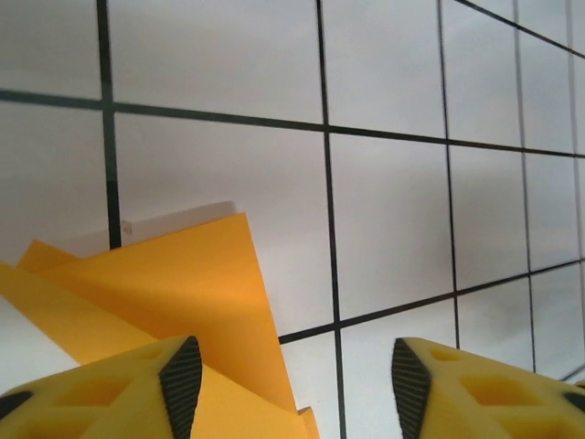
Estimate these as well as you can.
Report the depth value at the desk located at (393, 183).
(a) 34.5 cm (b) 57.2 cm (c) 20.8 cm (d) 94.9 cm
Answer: (c) 20.8 cm
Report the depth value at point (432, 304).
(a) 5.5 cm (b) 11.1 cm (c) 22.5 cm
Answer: (c) 22.5 cm
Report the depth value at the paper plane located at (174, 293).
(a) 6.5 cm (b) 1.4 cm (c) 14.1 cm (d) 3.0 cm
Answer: (c) 14.1 cm
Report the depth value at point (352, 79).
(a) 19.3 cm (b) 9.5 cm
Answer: (a) 19.3 cm
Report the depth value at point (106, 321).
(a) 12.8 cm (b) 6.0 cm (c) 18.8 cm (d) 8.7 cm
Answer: (a) 12.8 cm
